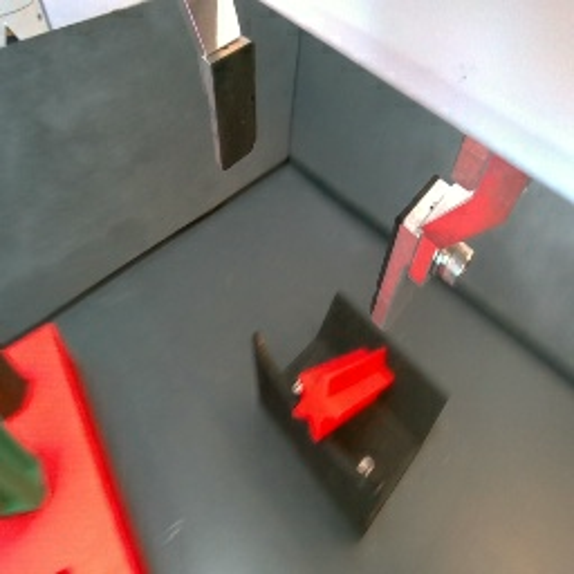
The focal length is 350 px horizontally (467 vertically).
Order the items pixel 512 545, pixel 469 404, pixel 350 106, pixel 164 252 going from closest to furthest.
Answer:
pixel 512 545, pixel 469 404, pixel 164 252, pixel 350 106

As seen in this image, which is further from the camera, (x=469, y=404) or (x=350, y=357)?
(x=469, y=404)

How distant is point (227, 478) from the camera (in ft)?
0.946

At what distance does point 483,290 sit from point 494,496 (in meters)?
0.159

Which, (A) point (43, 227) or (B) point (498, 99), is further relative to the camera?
(A) point (43, 227)

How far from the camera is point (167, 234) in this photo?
43.6 cm

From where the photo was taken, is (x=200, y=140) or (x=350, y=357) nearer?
(x=350, y=357)

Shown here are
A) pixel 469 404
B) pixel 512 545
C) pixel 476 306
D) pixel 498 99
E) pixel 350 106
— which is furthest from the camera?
pixel 350 106

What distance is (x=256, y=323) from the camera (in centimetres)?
37.1

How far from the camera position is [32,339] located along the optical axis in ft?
1.001

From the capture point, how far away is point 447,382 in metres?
0.329

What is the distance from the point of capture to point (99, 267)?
40.0cm

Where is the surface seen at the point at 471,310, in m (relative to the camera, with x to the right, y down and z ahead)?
(0.205, 0.017, 0.373)

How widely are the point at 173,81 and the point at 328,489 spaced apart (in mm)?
397

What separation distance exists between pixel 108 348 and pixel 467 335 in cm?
36.8

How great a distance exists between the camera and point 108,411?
0.322m

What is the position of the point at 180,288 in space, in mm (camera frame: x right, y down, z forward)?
(-114, -1, 402)

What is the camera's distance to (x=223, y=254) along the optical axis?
1.404 feet

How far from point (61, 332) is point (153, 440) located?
0.152m

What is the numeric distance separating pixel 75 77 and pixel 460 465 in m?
0.489

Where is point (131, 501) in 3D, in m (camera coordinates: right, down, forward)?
(-0.120, 0.128, 0.281)

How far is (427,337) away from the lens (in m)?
0.356
